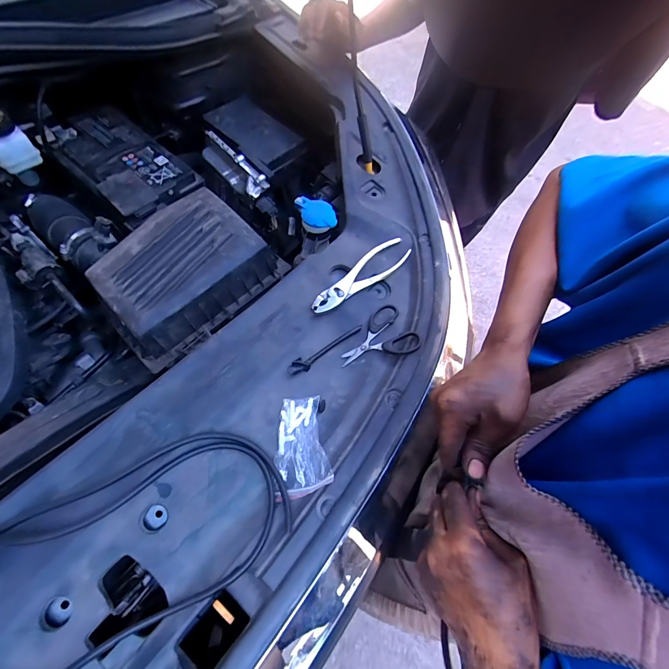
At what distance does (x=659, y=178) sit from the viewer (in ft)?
0.887

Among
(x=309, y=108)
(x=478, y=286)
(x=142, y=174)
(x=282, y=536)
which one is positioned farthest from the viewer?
(x=478, y=286)

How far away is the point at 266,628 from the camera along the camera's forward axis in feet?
1.005

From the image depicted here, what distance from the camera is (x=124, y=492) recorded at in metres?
0.355

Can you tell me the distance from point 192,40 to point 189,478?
773mm

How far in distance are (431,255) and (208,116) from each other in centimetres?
57.3

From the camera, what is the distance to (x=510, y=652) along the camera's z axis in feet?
0.731

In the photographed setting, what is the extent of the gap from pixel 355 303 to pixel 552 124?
61.0 cm

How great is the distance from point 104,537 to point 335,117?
0.745m

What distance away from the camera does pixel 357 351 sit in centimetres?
46.6

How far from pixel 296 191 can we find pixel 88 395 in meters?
0.617

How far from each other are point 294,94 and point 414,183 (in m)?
0.334

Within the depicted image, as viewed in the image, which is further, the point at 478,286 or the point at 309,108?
the point at 478,286

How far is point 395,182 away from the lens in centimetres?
60.3

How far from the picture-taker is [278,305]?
1.597 feet

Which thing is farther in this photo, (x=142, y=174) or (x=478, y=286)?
(x=478, y=286)

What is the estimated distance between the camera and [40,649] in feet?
0.984

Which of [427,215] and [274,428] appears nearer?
[274,428]

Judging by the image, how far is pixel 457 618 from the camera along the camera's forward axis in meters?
0.242

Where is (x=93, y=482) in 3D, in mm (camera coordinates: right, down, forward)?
(-252, 155, 351)

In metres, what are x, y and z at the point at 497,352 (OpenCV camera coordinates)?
(0.149, 0.016, 0.306)

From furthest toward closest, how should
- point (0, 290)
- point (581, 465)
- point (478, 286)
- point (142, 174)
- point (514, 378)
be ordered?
point (478, 286) > point (142, 174) > point (0, 290) > point (514, 378) > point (581, 465)

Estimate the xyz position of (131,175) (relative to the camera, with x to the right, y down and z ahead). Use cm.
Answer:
(-34.9, -27.5, 57.8)
